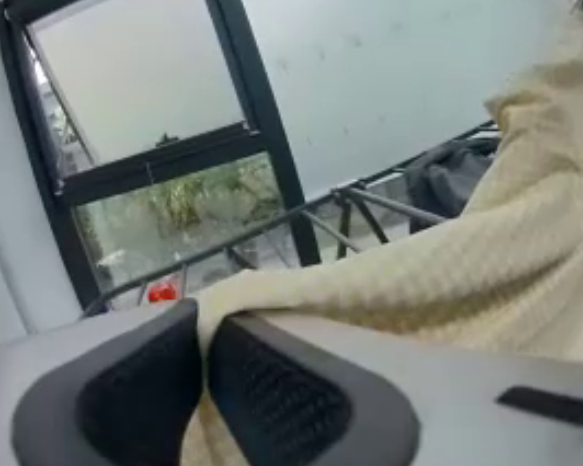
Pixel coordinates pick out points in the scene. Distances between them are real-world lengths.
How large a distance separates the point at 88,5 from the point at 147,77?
0.42 metres

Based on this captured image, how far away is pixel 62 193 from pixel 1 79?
51.8 cm

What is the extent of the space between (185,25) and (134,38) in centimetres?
21.3

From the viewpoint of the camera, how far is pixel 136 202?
4.140ft

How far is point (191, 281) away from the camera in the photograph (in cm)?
140.3

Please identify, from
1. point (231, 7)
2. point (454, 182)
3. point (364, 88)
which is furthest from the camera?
point (364, 88)

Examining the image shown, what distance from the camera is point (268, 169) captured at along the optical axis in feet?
4.17

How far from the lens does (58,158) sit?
3.608 feet

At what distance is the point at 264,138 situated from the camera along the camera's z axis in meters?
1.09

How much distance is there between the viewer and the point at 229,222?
4.363ft

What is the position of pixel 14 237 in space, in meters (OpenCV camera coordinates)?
(-0.913, 0.068, 0.886)

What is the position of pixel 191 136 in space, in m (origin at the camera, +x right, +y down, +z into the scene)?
(-0.340, -0.329, 1.080)

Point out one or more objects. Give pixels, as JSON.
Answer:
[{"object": "cloth", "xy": [529, 217]}]

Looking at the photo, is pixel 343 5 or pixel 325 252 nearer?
pixel 343 5

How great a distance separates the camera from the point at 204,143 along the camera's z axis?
3.583ft

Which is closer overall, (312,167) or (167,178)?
(167,178)

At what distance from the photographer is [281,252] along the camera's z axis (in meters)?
1.36

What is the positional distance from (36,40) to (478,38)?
187.8 centimetres
